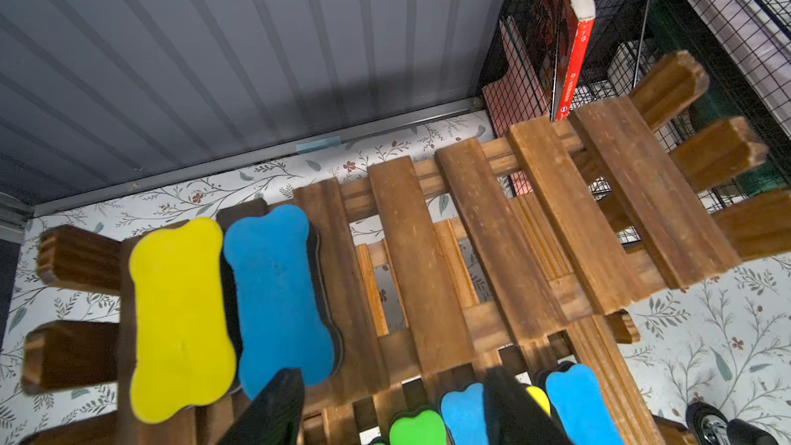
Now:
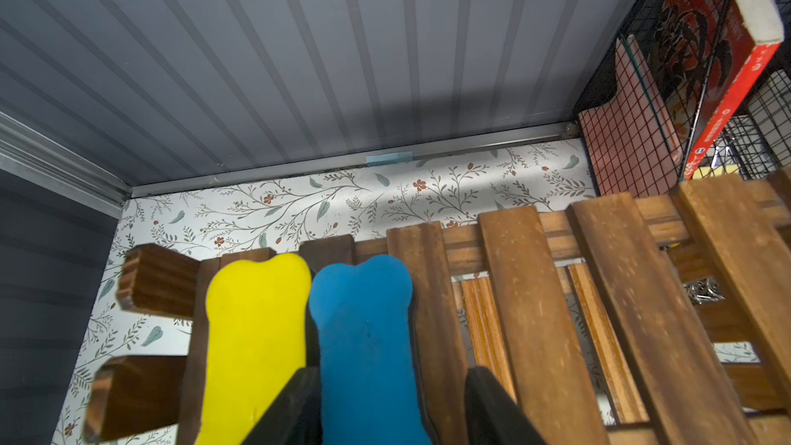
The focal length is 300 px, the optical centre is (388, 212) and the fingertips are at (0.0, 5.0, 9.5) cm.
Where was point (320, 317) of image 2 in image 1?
[233, 260]
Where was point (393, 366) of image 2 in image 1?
[296, 285]
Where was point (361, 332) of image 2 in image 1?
[269, 265]
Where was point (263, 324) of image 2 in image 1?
[184, 274]
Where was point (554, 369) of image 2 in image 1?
[424, 270]
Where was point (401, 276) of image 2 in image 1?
[299, 217]
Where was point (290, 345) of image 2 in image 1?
[210, 290]
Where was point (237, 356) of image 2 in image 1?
[163, 305]
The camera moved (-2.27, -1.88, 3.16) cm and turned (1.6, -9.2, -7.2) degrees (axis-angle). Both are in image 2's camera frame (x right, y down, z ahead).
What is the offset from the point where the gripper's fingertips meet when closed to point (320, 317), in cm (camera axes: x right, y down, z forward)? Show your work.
Match in image 1: (233, 260)
Lens distortion: small
Corrected for the turn = (233, 260) rotated by (-1.6, 9.2, 7.2) degrees = (284, 249)
Disparity in y = 249 − 317 = -68 px
Pixels from centre = 249 − 212 = 37 px
Depth = (focal length × move down − pixels from centre × move ahead) ÷ disparity = (300 × (-1.88) − 37 × 3.16) ÷ (-68) = (-564 − 116.92) ÷ (-68) = -680.92 ÷ (-68) = 10.0 cm
Right of the camera ≈ -2.3 cm
Down from the camera ≈ 3.3 cm
From the fingertips = (right, down, depth) − fingertips = (-2.3, 3.3, 10.0) − (0.0, 5.0, 9.5) = (-2.3, -1.7, 0.5) cm
Is that point where the fingertips would close? maybe
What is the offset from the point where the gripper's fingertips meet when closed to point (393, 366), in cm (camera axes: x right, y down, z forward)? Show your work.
Match in image 1: (296, 285)
Lens distortion: small
Corrected for the turn = (296, 285) rotated by (-1.6, 9.2, 7.2) degrees = (338, 282)
Disparity in y = 282 − 366 = -84 px
Pixels from centre = 282 − 212 = 70 px
Depth = (focal length × move down − pixels from centre × move ahead) ÷ disparity = (300 × (-1.88) − 70 × 3.16) ÷ (-84) = (-564 − 221.2) ÷ (-84) = -785.2 ÷ (-84) = 9.3 cm
Right of the camera ≈ 0.1 cm
Down from the camera ≈ 4.5 cm
From the fingertips = (right, down, depth) − fingertips = (0.1, 4.5, 9.3) − (0.0, 5.0, 9.5) = (0.1, -0.5, -0.2) cm
Is that point where the fingertips would close? yes
